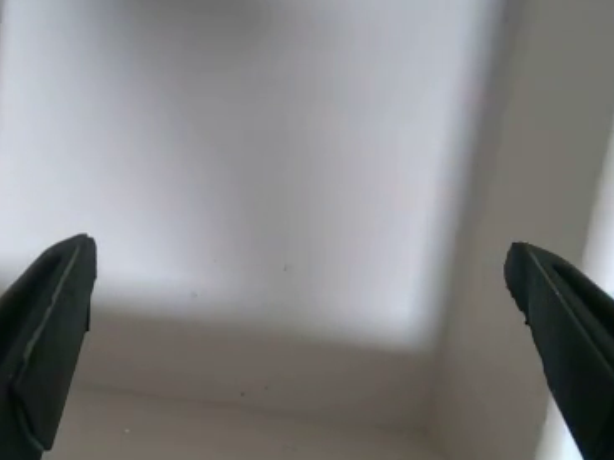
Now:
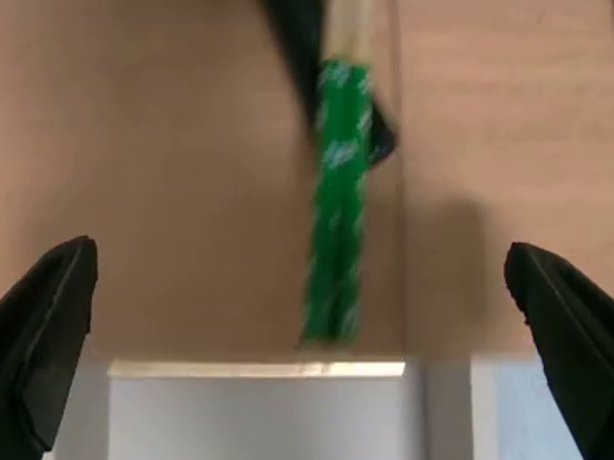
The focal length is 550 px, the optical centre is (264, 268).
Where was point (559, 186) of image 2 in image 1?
out of view
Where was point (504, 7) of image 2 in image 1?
out of view
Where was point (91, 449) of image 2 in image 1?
out of view
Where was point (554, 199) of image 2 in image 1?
out of view
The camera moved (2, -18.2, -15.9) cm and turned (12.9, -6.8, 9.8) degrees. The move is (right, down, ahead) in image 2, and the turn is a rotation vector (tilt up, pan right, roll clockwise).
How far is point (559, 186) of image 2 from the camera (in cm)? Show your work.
Match in image 1: out of view, so can't triangulate
Estimated depth ~ 17.4 cm
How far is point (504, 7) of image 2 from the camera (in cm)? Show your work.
Match in image 1: out of view, so can't triangulate
Estimated depth ~ 18.5 cm
